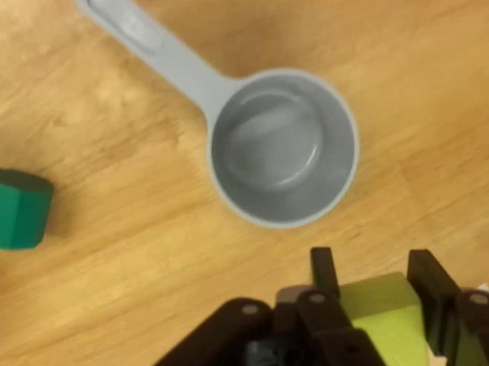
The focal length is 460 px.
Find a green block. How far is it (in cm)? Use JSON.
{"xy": [12, 198], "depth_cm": 25.6}
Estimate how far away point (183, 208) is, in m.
0.312
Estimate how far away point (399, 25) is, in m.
0.300
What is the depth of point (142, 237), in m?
0.313
